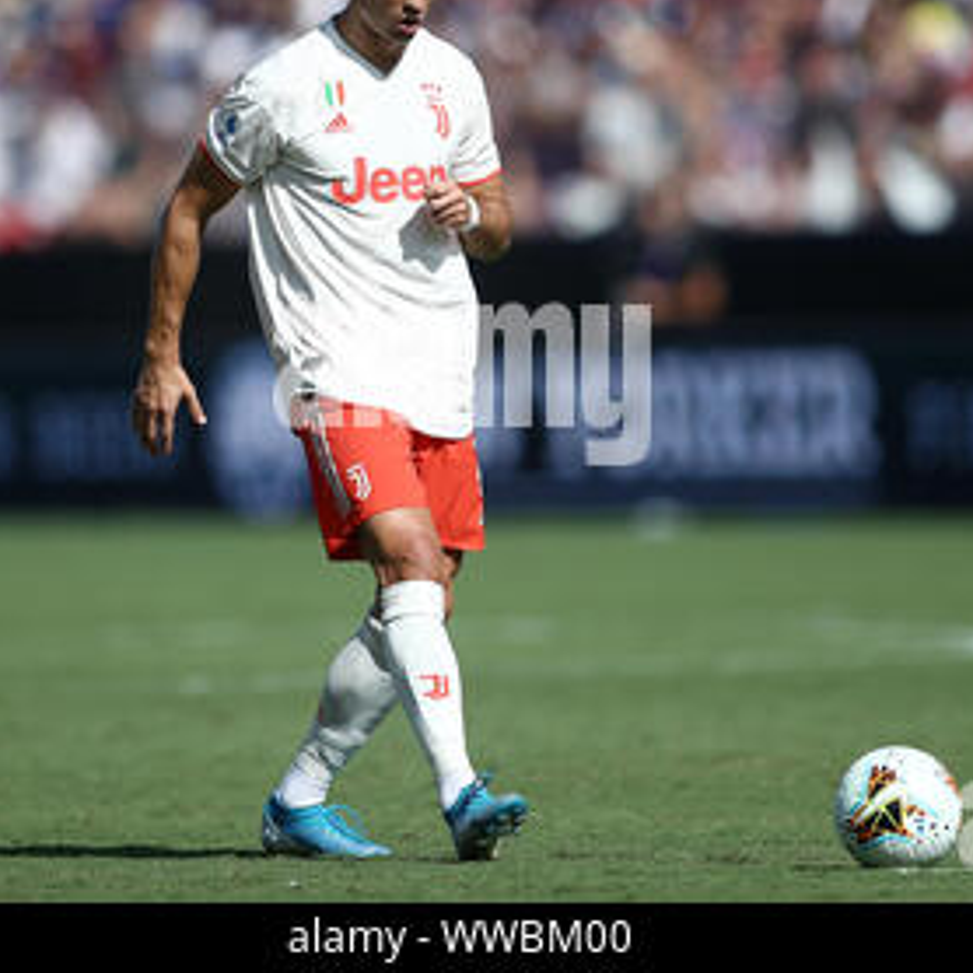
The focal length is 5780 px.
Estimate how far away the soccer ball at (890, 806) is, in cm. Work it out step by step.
Edges: (833, 806), (962, 806)
Physical size ~ 31.5 cm
Size in pixels = 962 - 833 = 129 px
Distance from the camera = focal length * physical size / size in pixels = 5780 * 31.5 / 129 = 1411.4 cm
